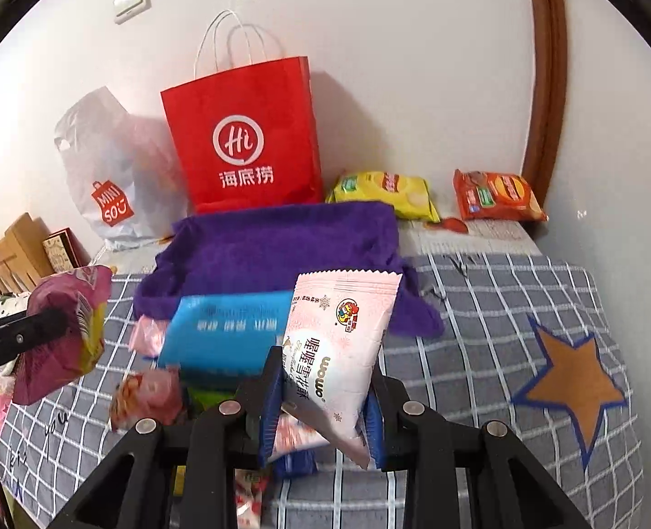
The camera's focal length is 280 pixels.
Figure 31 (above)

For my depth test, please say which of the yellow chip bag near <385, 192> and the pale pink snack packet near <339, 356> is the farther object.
yellow chip bag
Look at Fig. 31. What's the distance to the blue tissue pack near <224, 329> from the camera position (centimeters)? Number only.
23.5
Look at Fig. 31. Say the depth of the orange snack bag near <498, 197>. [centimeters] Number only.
44.4
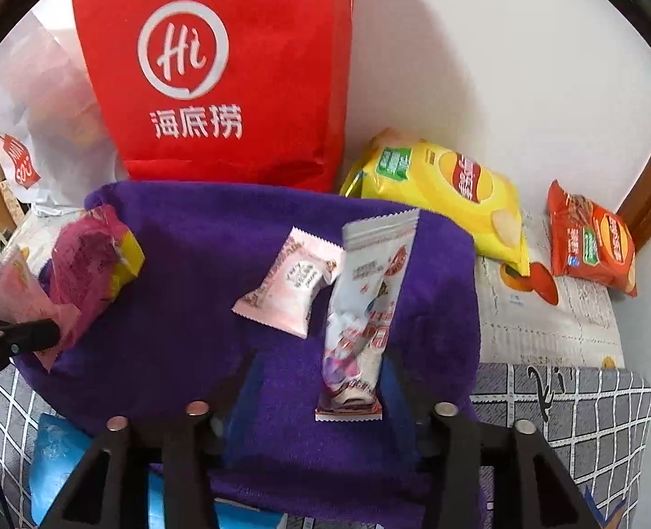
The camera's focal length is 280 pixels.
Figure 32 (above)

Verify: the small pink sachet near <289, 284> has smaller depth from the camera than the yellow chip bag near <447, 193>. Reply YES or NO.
YES.
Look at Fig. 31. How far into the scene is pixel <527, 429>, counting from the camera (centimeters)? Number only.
17.3
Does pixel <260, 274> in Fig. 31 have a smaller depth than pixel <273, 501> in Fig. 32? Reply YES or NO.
NO.
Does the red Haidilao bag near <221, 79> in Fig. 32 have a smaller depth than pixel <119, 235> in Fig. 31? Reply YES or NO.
YES.
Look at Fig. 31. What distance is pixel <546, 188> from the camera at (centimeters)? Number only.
46.0
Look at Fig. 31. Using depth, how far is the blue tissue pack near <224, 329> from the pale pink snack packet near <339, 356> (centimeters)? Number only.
17.5
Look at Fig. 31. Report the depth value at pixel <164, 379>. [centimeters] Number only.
19.4
